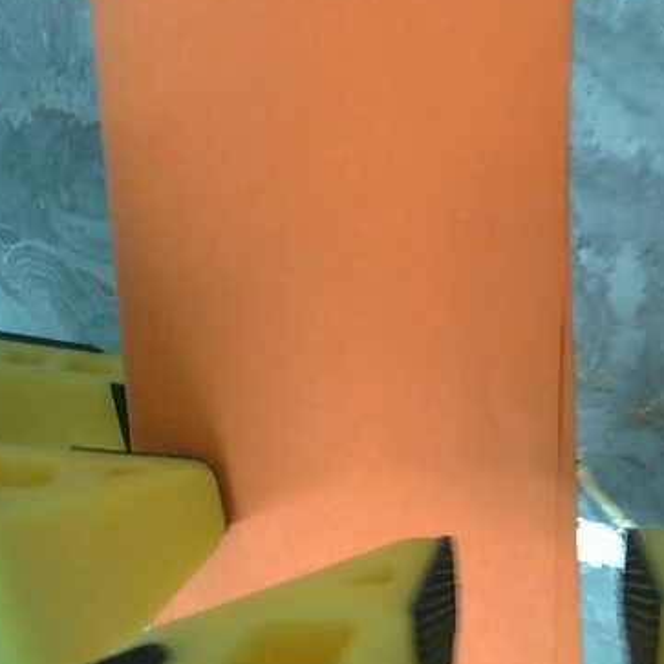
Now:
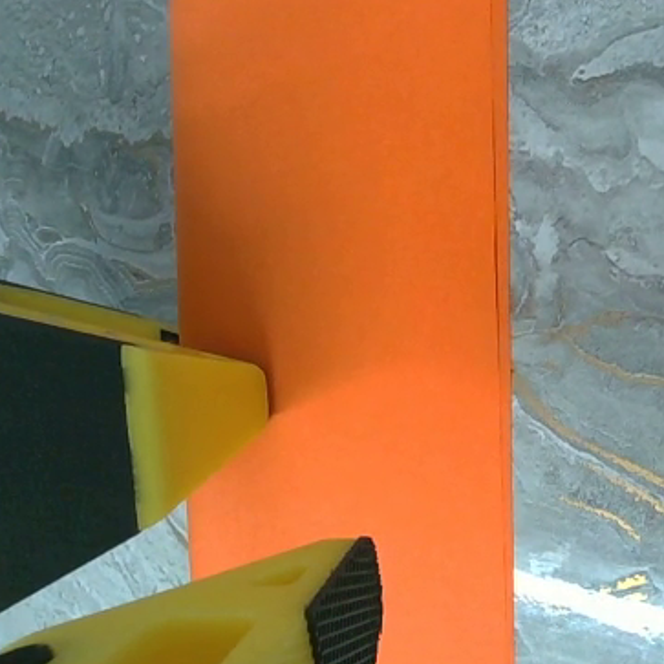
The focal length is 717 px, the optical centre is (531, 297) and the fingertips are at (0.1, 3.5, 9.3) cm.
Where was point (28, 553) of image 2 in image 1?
out of view
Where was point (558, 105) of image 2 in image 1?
[645, 75]
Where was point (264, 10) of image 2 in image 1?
out of view
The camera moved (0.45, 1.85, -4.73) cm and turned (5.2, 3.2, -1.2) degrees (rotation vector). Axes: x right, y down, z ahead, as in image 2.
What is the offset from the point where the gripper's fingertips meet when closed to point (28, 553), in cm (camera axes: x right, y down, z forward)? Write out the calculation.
Match in image 1: out of view, so can't triangulate
Estimated depth ~ 12.5 cm
Right of the camera = (x - centre x) * depth / focal length = (28 - 531) * 12.5 / 717 = -8.8 cm
Down from the camera = (y - centre y) * depth / focal length = (553 - 297) * 12.5 / 717 = 4.5 cm
From the fingertips = (right, down, depth) - fingertips = (-8.8, 4.5, 12.5) - (0.1, 3.5, 9.3) = (-8.9, 1.0, 3.2) cm
If I closed now, would that point be between the fingertips? no
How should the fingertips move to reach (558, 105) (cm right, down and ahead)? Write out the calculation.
Match in image 1: (645, 75)
Lens distortion: small
With the camera's turn undone = (645, 75) rotated by (-5.2, -3.2, 1.2) degrees = (606, 148)
Disparity in x = 606 - 558 = 48 px
Pixels from centre = 606 - 531 = 75 px
Depth = (focal length * move right - pixels from centre * move ahead) / disparity = (717 * 0.45 - 75 * (-4.73)) / 48 = (322.65 - (-354.75)) / 48 = 677.4 / 48 = 14.1 cm
Right of the camera = (x - centre x) * depth / focal length = (558 - 531) * 14.1 / 717 = 0.5 cm
Down from the camera = (y - centre y) * depth / focal length = (105 - 297) * 14.1 / 717 = -3.8 cm
From the fingertips = (right, down, depth) - fingertips = (0.5, -3.8, 14.1) - (0.1, 3.5, 9.3) = (0.4, -7.3, 4.8) cm
If I closed now, would that point be between the fingertips? no
